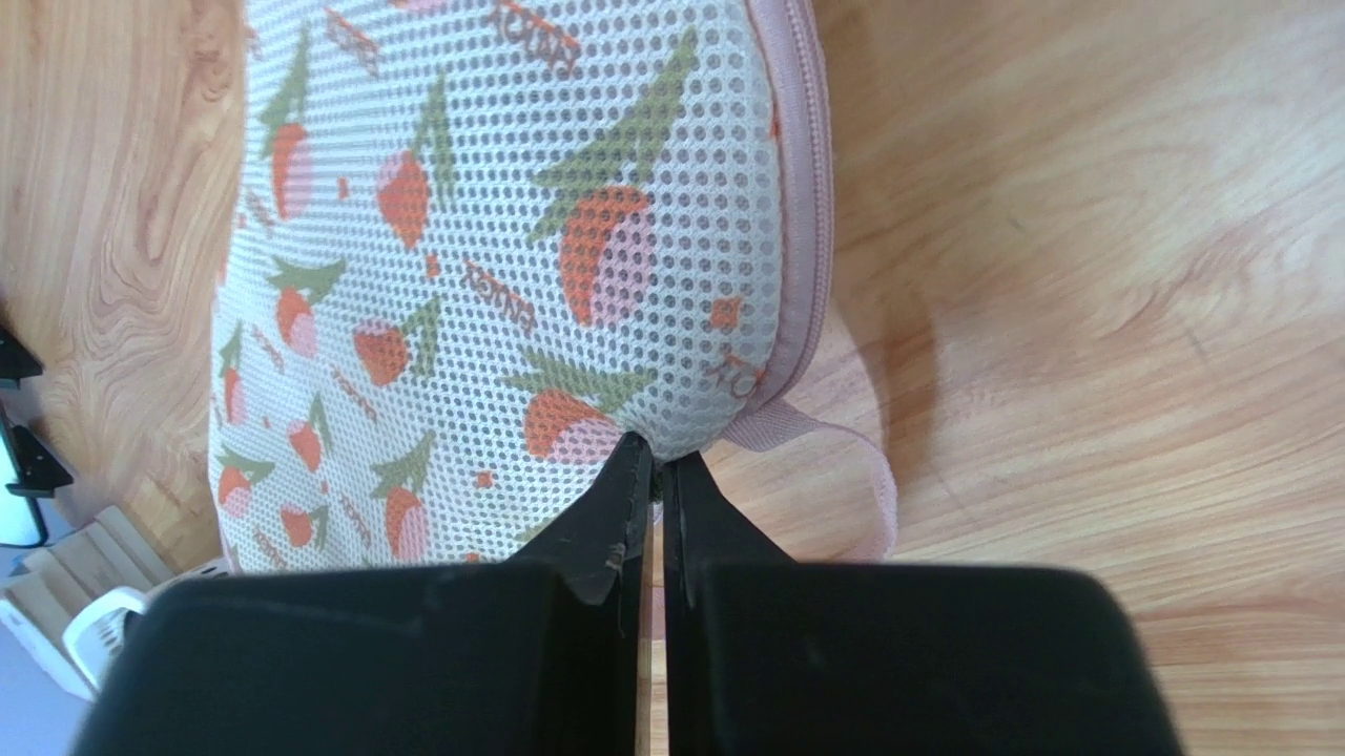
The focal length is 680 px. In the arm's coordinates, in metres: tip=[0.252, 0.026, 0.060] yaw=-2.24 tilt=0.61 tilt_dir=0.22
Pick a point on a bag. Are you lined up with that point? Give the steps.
Bag: pixel (520, 237)
Going straight down, the gripper lands at: (747, 360)
Gap right in the picture ~ -0.039 m
Gap up in the picture ~ 0.041 m
Picture right, in the arm's axes = (cos(yaw), sin(yaw)) = (cos(-2.24), sin(-2.24)) = (-0.620, -0.784)
Picture up, in the arm's axes = (-sin(yaw), cos(yaw)) = (0.784, -0.620)
Move = gap right * picture right + gap up * picture up = -0.039 * (-0.620, -0.784) + 0.041 * (0.784, -0.620) = (0.056, 0.005) m
Target = tip + move = (0.252, 0.026) + (0.056, 0.005) = (0.308, 0.031) m
Length of the move = sqrt(0.056**2 + 0.005**2) = 0.056 m
Lined up (within 0.02 m)? 0.056 >= 0.02, so no
